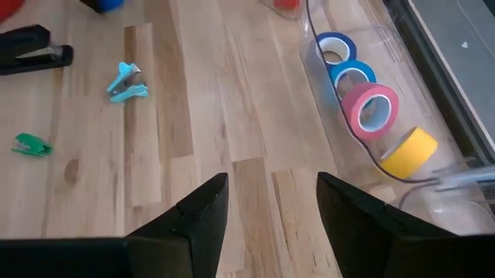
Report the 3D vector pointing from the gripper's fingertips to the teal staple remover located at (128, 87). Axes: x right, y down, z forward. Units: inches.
(-6.9, -3.5, 8.9)

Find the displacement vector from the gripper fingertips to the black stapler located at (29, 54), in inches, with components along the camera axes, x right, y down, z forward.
(-12.6, -5.4, 9.4)

